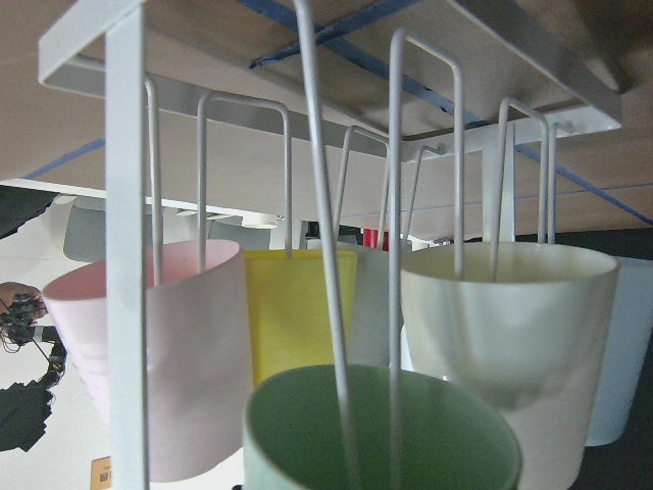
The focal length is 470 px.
Input: Not the pixel distance, the real one: how far is point 62,45 from point 583,224?
Output: Best guess: 0.774 m.
Input: Determine the distance from point 618,92 to point 134,254.
Output: Somewhere around 0.238 m.
Input: Quick sanity check: point 134,254 more than 0.07 m out from the camera? Yes or no?
Output: yes
Input: How far from the camera would you say point 618,92 is?
Output: Estimated at 0.236 m.
